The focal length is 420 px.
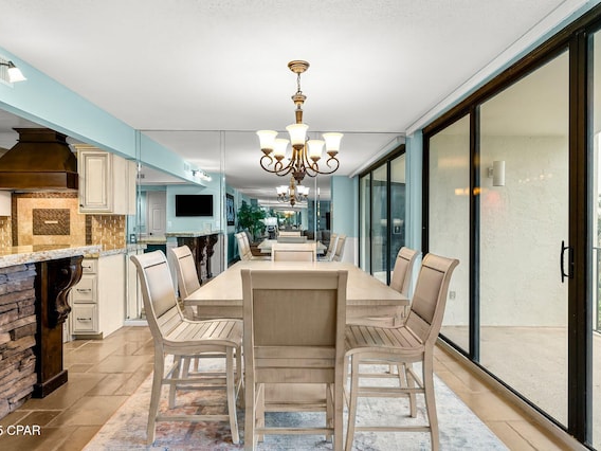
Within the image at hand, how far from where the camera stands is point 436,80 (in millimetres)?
3186

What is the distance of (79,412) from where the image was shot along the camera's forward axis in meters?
2.53

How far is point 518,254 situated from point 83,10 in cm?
341

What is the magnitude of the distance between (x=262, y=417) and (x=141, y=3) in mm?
2164

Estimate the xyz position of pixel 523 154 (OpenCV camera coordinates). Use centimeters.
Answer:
(185, -59, 345)

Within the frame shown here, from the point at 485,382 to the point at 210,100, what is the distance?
3172mm

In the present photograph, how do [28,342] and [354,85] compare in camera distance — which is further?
[354,85]

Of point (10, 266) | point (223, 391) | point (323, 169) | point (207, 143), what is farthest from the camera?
point (323, 169)

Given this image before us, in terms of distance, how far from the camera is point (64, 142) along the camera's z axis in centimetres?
443

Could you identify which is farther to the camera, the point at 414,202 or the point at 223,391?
the point at 414,202

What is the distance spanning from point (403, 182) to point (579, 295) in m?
3.38

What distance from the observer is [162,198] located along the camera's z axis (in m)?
7.30

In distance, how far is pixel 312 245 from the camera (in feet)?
14.7

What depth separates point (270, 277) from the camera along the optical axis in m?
1.73

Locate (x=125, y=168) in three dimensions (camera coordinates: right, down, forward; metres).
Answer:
(-1.95, -0.63, 4.65)

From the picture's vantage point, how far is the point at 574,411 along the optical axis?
212 cm

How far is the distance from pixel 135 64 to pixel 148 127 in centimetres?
193

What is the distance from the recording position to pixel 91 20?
7.39ft

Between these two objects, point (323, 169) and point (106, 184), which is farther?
point (323, 169)

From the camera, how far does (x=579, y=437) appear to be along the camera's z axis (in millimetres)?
2073

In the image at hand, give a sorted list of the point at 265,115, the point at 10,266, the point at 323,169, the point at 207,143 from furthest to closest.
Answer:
1. the point at 323,169
2. the point at 207,143
3. the point at 265,115
4. the point at 10,266

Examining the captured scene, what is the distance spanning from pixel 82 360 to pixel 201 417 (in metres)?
1.95

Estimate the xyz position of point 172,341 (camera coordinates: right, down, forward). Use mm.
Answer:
(-634, 577, 2079)
